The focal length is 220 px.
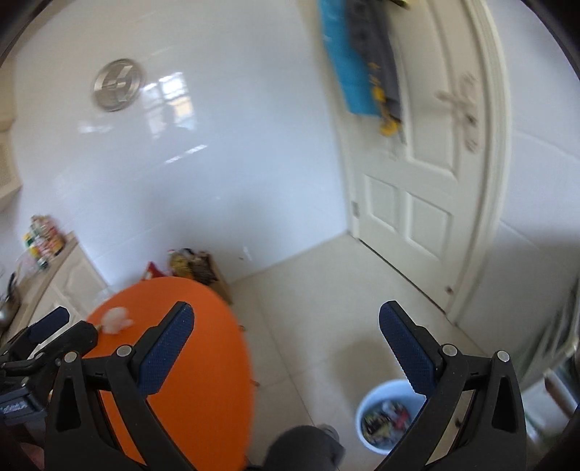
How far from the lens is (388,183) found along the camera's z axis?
0.927 m

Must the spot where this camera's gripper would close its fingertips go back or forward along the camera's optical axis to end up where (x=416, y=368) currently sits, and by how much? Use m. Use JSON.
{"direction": "back", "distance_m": 0.062}

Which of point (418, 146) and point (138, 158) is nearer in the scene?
point (418, 146)

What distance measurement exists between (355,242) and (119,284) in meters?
1.555

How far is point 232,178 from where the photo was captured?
43.13 inches

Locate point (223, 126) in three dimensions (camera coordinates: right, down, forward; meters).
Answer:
(-0.293, -0.543, 0.954)

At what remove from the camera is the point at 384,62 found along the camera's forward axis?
48.9cm

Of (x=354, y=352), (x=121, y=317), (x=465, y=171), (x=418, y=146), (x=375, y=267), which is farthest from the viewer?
(x=375, y=267)

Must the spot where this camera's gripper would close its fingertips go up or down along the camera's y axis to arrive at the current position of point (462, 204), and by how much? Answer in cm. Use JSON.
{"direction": "up", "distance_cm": 15.3}

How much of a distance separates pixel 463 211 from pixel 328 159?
0.831m

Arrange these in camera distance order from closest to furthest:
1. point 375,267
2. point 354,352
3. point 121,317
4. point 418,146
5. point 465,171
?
point 121,317, point 465,171, point 418,146, point 354,352, point 375,267

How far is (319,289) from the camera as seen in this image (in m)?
1.179

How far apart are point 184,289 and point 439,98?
0.875m

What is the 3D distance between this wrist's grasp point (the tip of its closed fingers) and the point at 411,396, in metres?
0.712

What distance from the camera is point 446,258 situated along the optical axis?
733mm

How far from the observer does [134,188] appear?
91.7 centimetres

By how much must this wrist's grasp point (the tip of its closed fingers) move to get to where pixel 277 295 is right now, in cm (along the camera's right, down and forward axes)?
(-3.8, 27.7, 108.3)

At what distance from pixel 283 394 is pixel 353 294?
1.999ft

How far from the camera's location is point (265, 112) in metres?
0.990

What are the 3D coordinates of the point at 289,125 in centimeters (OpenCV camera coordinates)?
(2.4, -59.2, 106.4)

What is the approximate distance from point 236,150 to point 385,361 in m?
1.183

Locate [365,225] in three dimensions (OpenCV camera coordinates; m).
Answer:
(0.484, -0.081, 1.276)

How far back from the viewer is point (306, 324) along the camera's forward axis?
3.342 ft

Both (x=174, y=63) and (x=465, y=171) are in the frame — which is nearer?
(x=465, y=171)

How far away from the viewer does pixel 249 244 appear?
1312mm

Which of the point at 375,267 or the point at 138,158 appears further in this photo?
the point at 375,267

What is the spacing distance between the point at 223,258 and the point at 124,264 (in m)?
0.619
